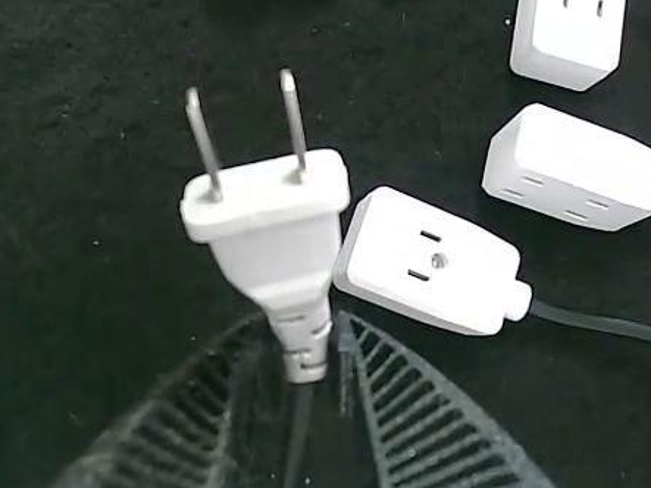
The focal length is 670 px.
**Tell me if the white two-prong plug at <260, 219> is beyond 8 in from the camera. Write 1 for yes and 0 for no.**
0

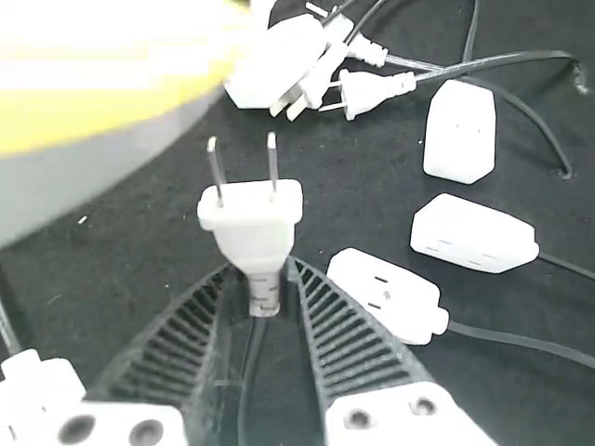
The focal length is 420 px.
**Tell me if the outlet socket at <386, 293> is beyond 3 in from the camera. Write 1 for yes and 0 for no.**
1

